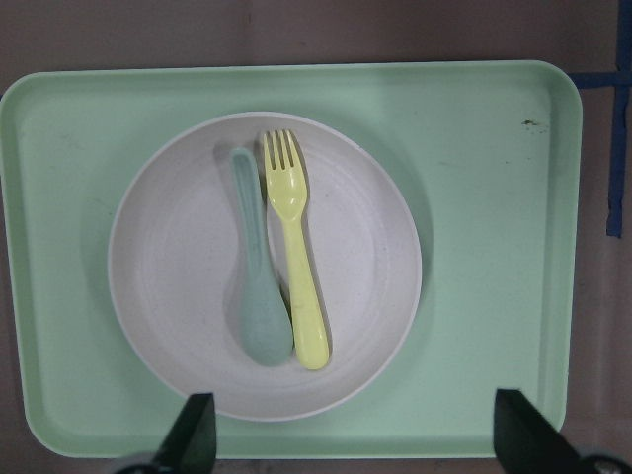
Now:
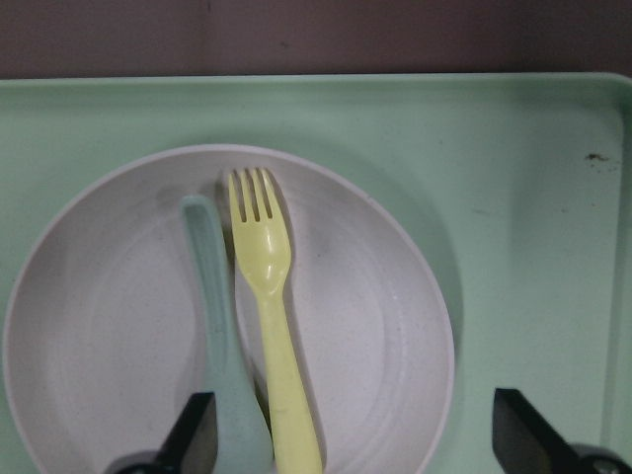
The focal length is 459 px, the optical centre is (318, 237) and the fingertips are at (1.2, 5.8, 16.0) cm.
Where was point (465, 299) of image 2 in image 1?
[434, 229]
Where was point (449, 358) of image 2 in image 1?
[418, 270]
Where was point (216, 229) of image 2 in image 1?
[254, 173]
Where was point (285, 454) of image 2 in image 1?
[302, 340]
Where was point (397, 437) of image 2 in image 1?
[383, 331]
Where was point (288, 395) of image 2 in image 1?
[304, 295]
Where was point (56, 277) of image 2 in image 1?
[142, 211]
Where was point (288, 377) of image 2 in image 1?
[304, 282]
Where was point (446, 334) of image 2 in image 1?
[417, 252]
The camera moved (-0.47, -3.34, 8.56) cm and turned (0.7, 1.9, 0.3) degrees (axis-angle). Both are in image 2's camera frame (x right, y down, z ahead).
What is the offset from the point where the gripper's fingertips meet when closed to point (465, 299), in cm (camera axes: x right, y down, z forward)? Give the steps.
Match in image 1: (434, 229)
Lens distortion: small
With the camera's turn undone = (434, 229) rotated by (-0.7, -1.9, -0.3) degrees = (418, 234)
Parallax in y = 234 - 299 = -65 px
Pixels from centre = 234 - 237 = -3 px
Depth = (focal length × move down - pixels from centre × move ahead) / parallax = (459 × (-3.34) - (-3) × 8.56) / (-65) = (-1533.06 - (-25.68)) / (-65) = -1507.38 / (-65) = 23.2 cm
Right of the camera = (x - centre x) × depth / focal length = (465 - 318) × 23.2 / 459 = 7.4 cm
Down from the camera = (y - centre y) × depth / focal length = (299 - 237) × 23.2 / 459 = 3.1 cm
Offset = (right, down, depth) - fingertips = (7.4, 3.1, 23.2) - (1.2, 5.8, 16.0) = (6.2, -2.7, 7.2) cm
Is that point where the fingertips would close? no
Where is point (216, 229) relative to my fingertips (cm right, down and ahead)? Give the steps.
Match in image 1: (254, 173)
Lens distortion: small
With the camera's turn undone = (254, 173) rotated by (-0.7, -1.9, -0.3) degrees = (238, 179)
Parallax in y = 179 - 229 = -50 px
Pixels from centre = 179 - 237 = -58 px
Depth = (focal length × move down - pixels from centre × move ahead) / parallax = (459 × (-3.34) - (-58) × 8.56) / (-50) = (-1533.06 - (-496.48)) / (-50) = -1036.58 / (-50) = 20.7 cm
Right of the camera = (x - centre x) × depth / focal length = (216 - 318) × 20.7 / 459 = -4.6 cm
Down from the camera = (y - centre y) × depth / focal length = (229 - 237) × 20.7 / 459 = -0.4 cm
Offset = (right, down, depth) - fingertips = (-4.6, -0.4, 20.7) - (1.2, 5.8, 16.0) = (-5.8, -6.2, 4.7) cm
Is that point where the fingertips would close? no
